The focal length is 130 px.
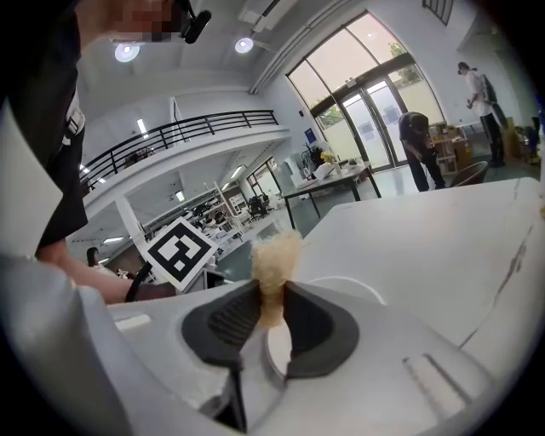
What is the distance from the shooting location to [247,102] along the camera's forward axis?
3.834 metres

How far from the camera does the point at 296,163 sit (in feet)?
14.788

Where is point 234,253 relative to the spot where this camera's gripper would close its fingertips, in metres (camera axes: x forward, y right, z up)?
(3.077, -0.988, -0.888)

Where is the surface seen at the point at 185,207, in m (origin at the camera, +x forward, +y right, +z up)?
(2.876, -2.225, 0.249)

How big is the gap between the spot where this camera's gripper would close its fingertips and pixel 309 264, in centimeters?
18.6

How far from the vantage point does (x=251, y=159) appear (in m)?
5.468

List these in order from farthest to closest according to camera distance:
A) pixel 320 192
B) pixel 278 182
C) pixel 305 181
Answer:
pixel 278 182, pixel 320 192, pixel 305 181

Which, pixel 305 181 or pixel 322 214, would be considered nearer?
pixel 305 181

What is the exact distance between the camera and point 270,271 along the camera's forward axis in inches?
3.71

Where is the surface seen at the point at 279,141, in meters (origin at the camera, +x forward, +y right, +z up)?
(4.821, 0.279, 3.104)

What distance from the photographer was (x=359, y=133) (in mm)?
3043

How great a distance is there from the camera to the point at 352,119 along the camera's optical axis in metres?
2.958

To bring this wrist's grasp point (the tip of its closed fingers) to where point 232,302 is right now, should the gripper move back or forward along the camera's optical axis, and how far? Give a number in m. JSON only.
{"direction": "back", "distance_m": 0.028}

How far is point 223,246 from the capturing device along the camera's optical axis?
12.479 ft

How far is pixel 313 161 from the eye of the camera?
3.966 meters

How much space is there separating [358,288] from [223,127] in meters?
4.557

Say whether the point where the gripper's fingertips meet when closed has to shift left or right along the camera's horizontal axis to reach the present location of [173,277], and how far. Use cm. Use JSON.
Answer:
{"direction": "left", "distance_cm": 9.1}

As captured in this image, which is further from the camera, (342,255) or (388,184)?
(388,184)

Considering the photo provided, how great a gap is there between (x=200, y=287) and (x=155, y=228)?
3804 millimetres

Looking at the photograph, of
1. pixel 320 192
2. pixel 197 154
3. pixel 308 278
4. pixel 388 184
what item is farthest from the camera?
pixel 320 192

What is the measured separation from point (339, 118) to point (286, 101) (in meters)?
1.990

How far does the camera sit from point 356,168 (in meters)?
1.163

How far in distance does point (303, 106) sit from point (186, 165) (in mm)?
4110

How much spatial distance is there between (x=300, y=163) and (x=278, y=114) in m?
2.176

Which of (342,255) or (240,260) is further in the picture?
(240,260)

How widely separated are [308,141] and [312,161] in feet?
2.535

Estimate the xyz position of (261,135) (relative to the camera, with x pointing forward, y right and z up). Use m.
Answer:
(3.694, -0.383, 2.610)
